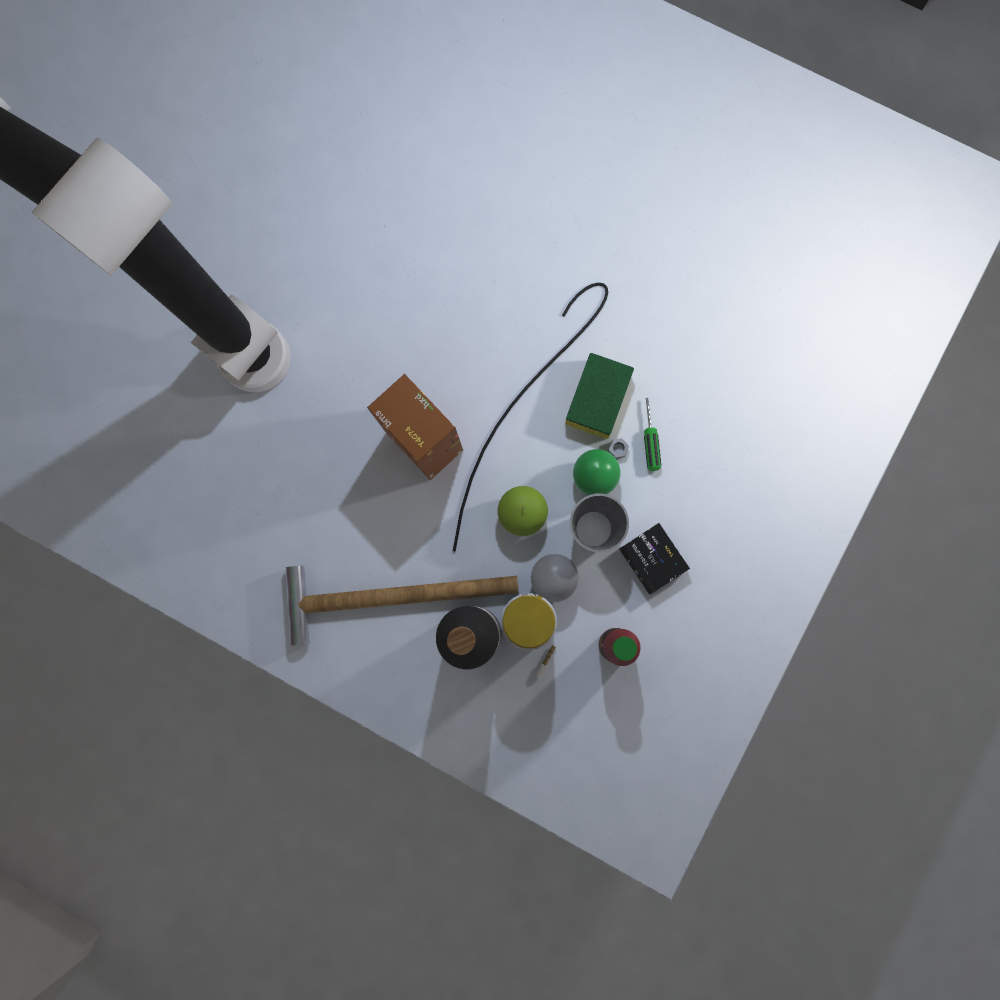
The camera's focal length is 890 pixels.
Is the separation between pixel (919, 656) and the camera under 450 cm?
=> yes
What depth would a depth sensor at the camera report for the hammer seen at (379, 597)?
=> 124 cm
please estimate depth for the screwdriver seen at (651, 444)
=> 127 cm
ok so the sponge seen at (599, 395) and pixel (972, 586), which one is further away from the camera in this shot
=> pixel (972, 586)
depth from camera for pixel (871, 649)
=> 206 cm
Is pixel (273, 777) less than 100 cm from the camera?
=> no
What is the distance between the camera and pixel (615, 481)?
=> 123 cm
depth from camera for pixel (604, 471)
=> 122 cm
